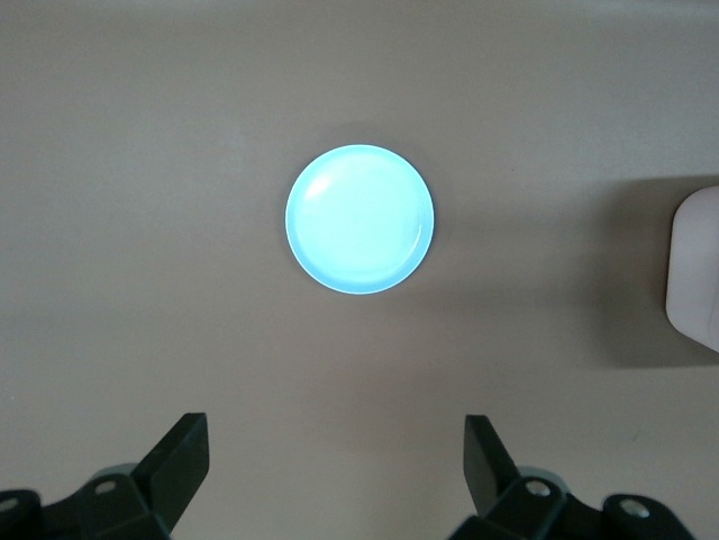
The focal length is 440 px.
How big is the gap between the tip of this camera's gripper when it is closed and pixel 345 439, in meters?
0.48

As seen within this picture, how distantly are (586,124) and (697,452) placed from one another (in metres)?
0.49

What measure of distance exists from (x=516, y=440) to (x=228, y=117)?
58.5 centimetres

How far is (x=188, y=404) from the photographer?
60.8 cm

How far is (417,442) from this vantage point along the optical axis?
24.33 inches

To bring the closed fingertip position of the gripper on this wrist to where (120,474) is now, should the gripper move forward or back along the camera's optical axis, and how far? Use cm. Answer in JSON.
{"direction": "back", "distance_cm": 5.0}

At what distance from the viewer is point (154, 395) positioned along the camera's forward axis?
1.988 feet

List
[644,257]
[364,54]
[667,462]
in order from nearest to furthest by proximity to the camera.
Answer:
[364,54] → [644,257] → [667,462]

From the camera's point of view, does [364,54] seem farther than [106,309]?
No

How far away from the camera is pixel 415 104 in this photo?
1.772ft

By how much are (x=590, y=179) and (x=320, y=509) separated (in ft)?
1.94

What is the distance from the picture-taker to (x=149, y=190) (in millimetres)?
558

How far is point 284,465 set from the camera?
0.62 meters

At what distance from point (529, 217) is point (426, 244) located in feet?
0.46

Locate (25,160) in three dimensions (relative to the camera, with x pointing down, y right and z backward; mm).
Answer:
(-146, -432, -552)

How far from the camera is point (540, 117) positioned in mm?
543

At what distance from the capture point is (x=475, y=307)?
0.58 m

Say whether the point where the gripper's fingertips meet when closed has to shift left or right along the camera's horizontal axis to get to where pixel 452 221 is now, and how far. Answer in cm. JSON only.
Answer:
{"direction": "right", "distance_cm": 12.6}

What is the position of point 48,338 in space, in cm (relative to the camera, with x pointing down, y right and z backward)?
(8.7, -43.1, -59.1)

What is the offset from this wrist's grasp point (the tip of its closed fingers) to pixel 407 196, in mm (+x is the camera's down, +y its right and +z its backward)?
(-161, 66, -385)

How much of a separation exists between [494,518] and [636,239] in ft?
1.93

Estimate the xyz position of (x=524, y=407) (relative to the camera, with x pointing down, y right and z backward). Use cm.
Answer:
(18.7, 22.6, -61.0)

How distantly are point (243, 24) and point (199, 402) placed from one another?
497 mm

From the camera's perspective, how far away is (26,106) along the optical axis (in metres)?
0.54

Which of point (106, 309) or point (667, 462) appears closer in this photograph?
point (106, 309)

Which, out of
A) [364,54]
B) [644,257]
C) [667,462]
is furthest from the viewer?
[667,462]

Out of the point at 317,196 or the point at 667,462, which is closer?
the point at 317,196
